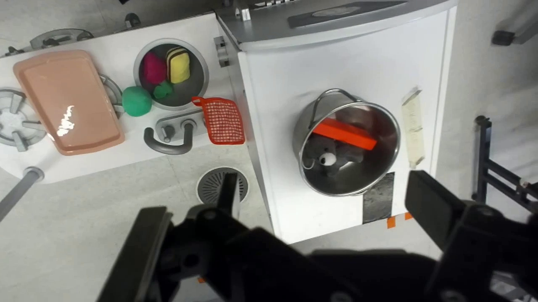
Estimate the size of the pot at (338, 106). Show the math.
Actual span ≈ 12.4 cm
Opposite edges: (295, 126), (391, 166)
Span in the image = √((391 − 295)² + (166 − 126)²) = 104 px
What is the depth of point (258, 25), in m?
0.412
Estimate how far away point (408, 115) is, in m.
0.405
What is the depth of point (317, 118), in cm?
33.2
